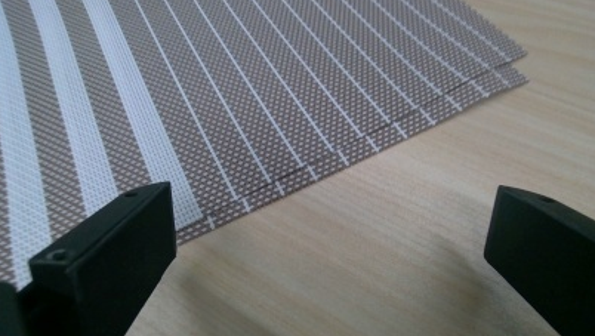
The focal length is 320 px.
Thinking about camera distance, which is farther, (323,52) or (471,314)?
(323,52)

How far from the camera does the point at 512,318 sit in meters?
0.093

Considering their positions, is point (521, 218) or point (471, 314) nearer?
point (521, 218)

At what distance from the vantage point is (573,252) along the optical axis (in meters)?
0.061

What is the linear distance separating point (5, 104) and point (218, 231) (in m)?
0.109

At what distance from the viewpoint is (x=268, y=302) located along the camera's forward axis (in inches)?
3.79

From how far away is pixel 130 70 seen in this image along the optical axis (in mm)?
140

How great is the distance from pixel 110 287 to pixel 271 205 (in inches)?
2.32

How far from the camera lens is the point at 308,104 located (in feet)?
0.427

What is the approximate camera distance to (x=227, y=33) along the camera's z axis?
5.92 inches

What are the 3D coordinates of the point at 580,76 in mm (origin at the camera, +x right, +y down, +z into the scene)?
(121, -39, 136)

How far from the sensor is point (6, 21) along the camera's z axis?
0.511 feet

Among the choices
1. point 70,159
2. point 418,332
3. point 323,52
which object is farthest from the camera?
point 323,52

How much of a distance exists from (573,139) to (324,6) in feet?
0.395

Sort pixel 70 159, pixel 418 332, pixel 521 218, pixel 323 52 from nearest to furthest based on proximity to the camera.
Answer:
pixel 521 218 → pixel 418 332 → pixel 70 159 → pixel 323 52

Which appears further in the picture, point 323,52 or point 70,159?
point 323,52

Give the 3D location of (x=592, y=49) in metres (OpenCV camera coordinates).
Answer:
(0.132, -0.053, 0.143)

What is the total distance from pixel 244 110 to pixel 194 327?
0.259 feet

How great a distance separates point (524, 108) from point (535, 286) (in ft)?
0.284

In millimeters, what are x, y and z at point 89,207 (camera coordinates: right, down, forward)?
(-72, 14, 111)

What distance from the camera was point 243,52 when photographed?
0.144 m

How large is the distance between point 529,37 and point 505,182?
3.18 inches

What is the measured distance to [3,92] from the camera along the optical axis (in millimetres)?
135
